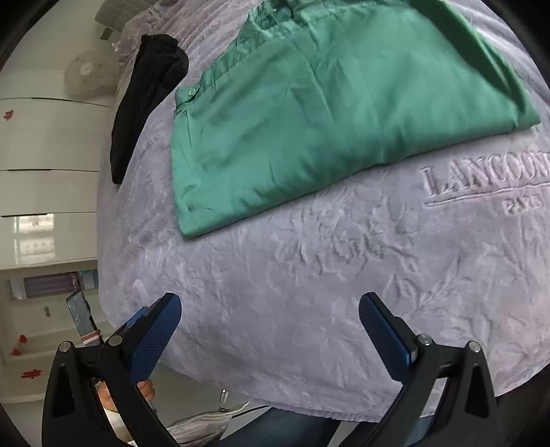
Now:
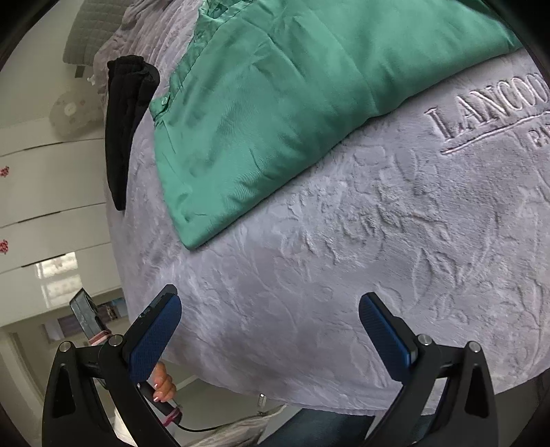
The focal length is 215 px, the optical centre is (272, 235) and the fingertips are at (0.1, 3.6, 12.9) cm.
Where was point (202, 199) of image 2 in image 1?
[211, 194]
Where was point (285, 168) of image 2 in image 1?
[296, 187]
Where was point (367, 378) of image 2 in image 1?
[332, 376]
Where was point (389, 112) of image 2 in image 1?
[393, 163]
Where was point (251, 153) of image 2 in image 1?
[270, 166]
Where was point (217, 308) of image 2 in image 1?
[200, 297]
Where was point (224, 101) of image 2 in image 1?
[254, 114]
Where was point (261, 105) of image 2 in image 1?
[289, 128]
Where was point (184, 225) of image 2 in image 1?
[186, 214]
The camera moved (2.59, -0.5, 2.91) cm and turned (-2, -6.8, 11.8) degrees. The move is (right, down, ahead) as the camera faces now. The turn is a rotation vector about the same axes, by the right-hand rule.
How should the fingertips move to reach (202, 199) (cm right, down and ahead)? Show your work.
In image 1: (211, 194)
Lens distortion: small
Corrected for the turn = (211, 194) rotated by (2, 6.8, -11.8) degrees = (230, 198)
Parallax in x = 230 - 202 = 28 px
Pixels from centre = 230 - 272 = -42 px
Depth = (focal length × move right - pixels from centre × move ahead) / parallax = (215 × 2.59 - (-42) × 2.91) / 28 = (556.85 - (-122.22)) / 28 = 679.07 / 28 = 24.3 cm
Right of the camera ≈ -8.3 cm
Down from the camera ≈ -4.3 cm
Offset = (right, down, depth) - fingertips = (-8.3, -4.3, 24.3) - (0.1, 3.6, 12.9) = (-8.4, -7.9, 11.4) cm
Between the fingers? no
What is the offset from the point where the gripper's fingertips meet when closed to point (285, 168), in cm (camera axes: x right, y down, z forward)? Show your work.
In image 1: (296, 187)
Lens distortion: small
Corrected for the turn = (296, 187) rotated by (2, 6.8, -11.8) degrees = (311, 171)
Parallax in x = 311 - 285 = 26 px
Pixels from centre = 311 - 272 = 39 px
Depth = (focal length × move right - pixels from centre × move ahead) / parallax = (215 × 2.59 - 39 × 2.91) / 26 = (556.85 - 113.49) / 26 = 443.36 / 26 = 17.1 cm
Right of the camera ≈ 1.0 cm
Down from the camera ≈ -5.6 cm
Offset = (right, down, depth) - fingertips = (1.0, -5.6, 17.1) - (0.1, 3.6, 12.9) = (0.9, -9.2, 4.2) cm
Between the fingers? no
